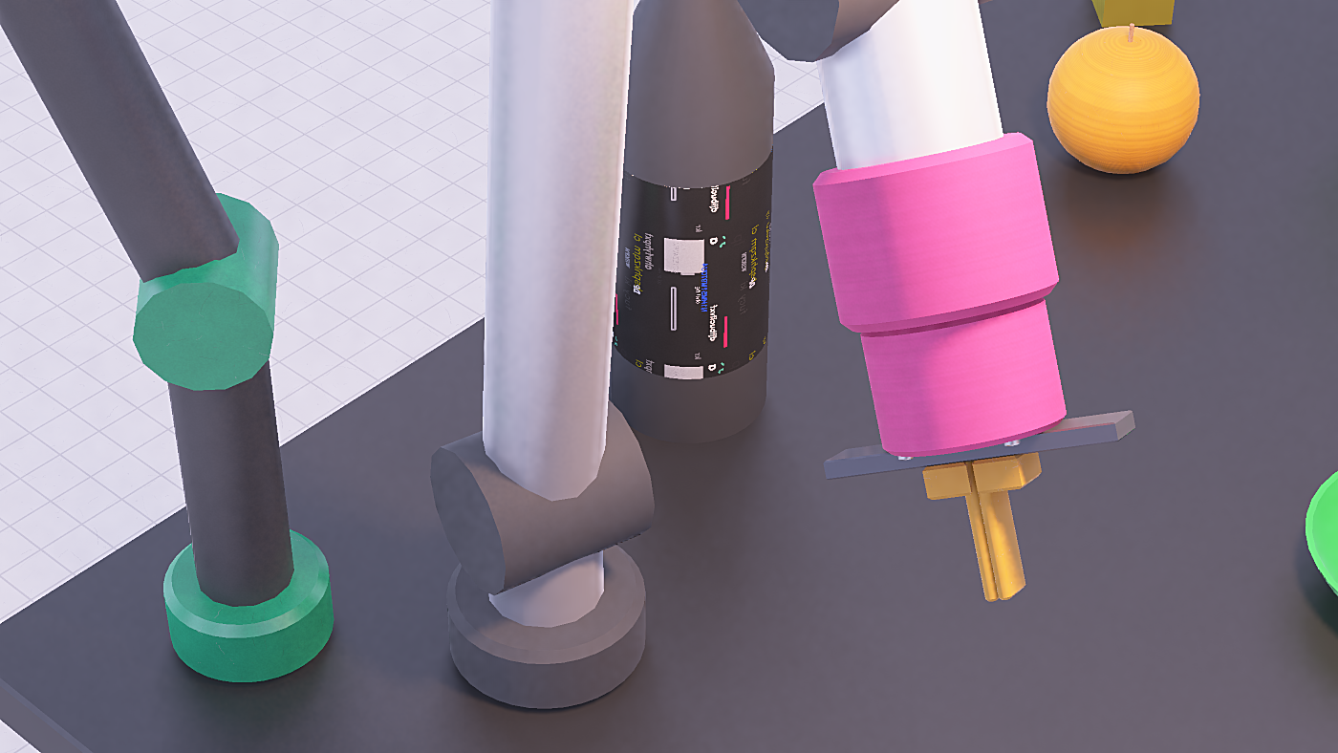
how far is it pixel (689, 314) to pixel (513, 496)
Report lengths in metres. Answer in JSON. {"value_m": 0.18}
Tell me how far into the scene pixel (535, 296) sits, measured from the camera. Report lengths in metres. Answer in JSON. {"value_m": 1.06}
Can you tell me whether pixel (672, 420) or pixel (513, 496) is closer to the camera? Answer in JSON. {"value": "pixel (513, 496)"}
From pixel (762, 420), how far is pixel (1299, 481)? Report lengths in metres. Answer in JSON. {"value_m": 0.26}
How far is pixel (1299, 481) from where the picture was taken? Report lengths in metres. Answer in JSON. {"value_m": 1.31}
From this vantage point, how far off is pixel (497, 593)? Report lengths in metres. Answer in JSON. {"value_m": 1.16}
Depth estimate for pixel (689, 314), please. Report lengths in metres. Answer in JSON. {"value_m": 1.28}
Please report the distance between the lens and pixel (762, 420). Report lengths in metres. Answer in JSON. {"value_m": 1.35}
